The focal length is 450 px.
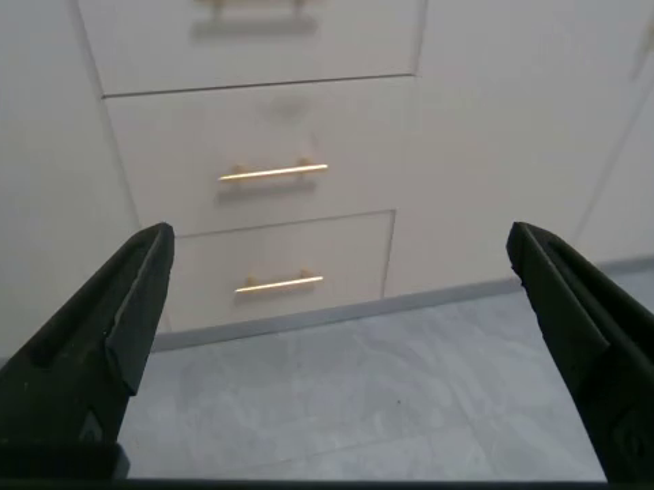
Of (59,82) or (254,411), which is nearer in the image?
(59,82)

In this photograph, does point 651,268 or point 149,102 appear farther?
point 651,268

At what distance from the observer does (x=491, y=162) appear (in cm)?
77.3

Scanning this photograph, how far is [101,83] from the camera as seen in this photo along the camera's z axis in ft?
1.71

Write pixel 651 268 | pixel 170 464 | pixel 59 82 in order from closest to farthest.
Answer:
1. pixel 59 82
2. pixel 170 464
3. pixel 651 268

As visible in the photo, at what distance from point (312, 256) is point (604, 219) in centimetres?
64.2

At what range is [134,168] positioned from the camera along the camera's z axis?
1.978 ft

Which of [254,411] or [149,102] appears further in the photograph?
[254,411]

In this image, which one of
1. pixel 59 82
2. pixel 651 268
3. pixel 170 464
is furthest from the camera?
pixel 651 268

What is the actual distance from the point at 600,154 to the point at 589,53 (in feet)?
0.72

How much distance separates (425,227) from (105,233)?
1.786 ft

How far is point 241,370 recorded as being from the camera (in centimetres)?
82.6

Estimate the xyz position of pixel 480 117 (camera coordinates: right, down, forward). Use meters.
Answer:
(0.241, -0.201, 0.707)

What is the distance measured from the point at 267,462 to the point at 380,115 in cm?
56.8

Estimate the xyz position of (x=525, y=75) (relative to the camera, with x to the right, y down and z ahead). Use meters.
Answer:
(0.298, -0.256, 0.677)

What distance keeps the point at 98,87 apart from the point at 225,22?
17.1cm

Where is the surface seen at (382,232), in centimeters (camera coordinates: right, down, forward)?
(9.9, -2.3, 81.1)

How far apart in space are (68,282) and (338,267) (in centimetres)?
45.8

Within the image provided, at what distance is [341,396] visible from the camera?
0.80m

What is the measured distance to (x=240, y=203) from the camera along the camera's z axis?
689mm

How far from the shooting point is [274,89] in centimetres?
58.7

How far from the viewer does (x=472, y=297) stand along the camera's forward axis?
3.275ft

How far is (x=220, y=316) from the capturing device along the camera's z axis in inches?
33.34
